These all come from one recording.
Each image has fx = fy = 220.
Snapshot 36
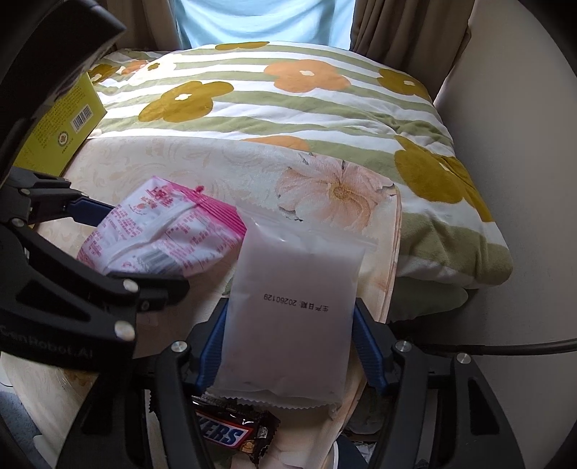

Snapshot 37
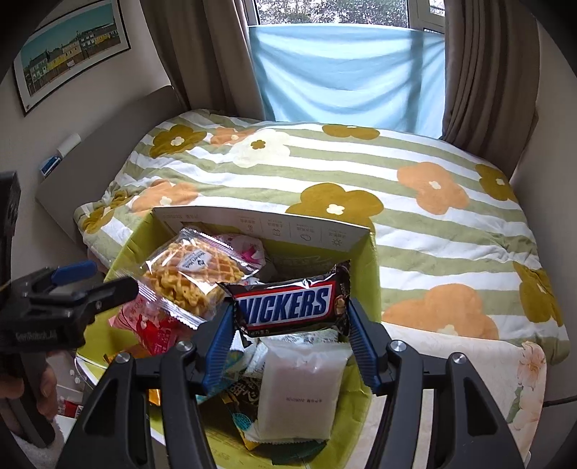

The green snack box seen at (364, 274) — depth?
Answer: 19.8 centimetres
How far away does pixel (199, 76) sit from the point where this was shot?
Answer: 97.0 centimetres
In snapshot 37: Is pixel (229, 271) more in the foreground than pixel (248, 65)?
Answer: Yes
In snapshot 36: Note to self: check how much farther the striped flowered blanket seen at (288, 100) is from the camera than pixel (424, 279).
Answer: 18.6 centimetres
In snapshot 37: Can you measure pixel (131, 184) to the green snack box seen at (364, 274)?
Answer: 104.2 centimetres
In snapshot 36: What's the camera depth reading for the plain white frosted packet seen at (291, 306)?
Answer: 9.2 centimetres
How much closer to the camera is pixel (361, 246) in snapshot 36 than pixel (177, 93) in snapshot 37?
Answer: 91.4 centimetres
